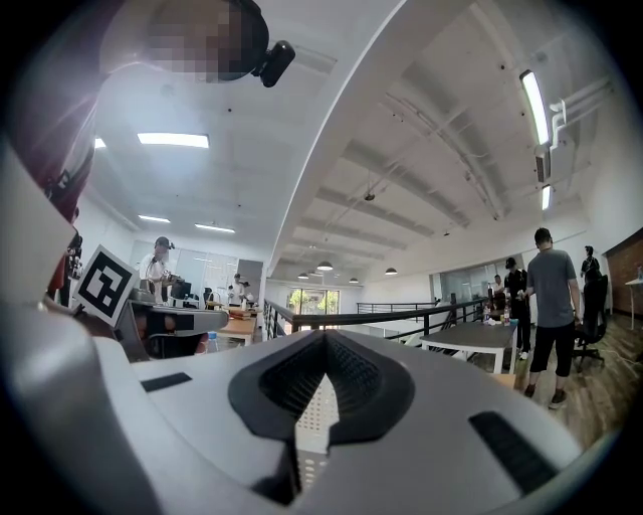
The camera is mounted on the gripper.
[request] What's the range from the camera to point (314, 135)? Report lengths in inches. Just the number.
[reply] 84.3
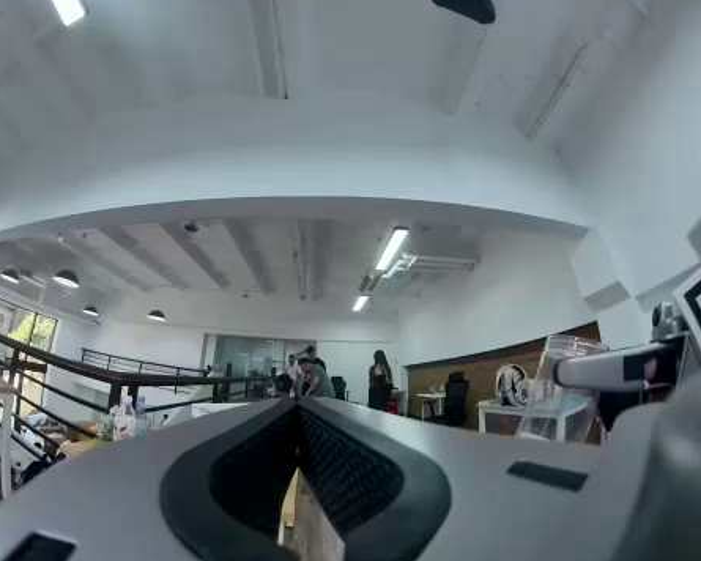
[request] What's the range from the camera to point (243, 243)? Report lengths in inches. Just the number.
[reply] 169.4
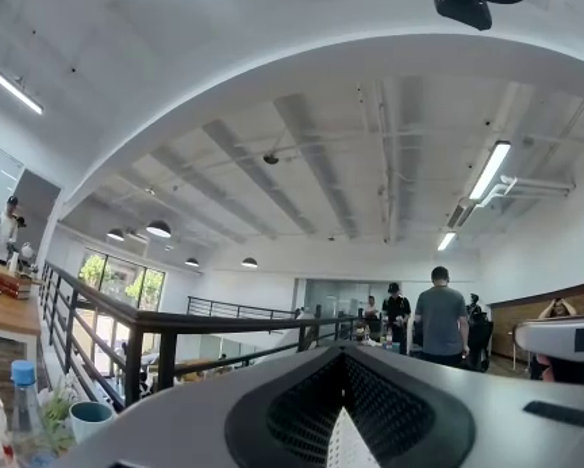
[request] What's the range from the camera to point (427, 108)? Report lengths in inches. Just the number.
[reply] 76.0
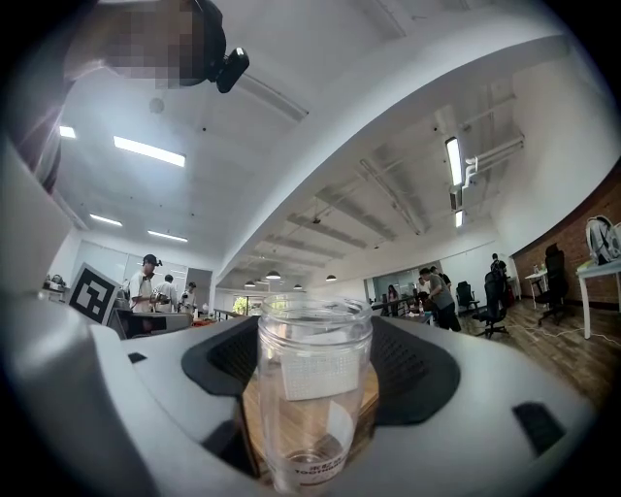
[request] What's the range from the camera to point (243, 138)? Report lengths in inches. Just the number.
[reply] 78.3
